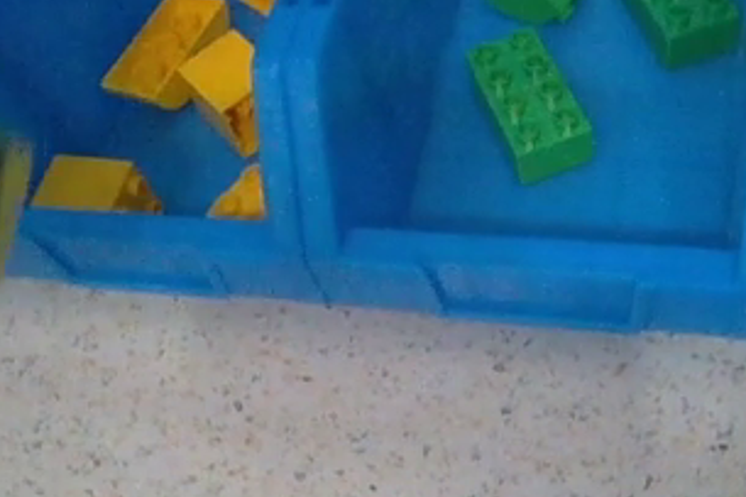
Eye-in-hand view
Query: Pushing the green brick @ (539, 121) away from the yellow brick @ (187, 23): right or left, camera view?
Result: right
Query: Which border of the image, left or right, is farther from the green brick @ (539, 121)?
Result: left
